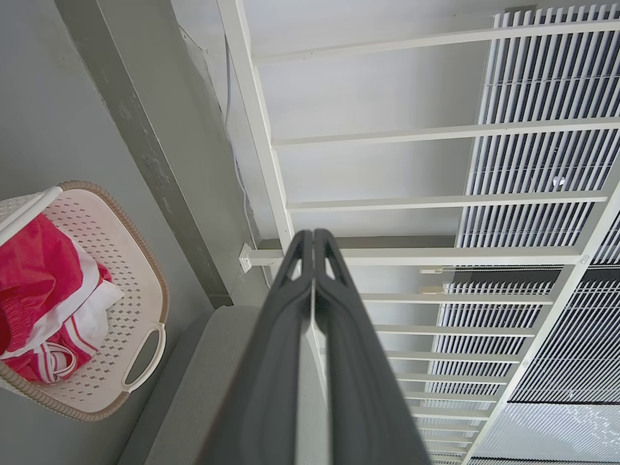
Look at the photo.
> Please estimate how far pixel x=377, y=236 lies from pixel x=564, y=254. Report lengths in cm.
56.5
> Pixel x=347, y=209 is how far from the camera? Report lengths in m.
0.851
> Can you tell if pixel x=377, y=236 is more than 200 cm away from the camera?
No.
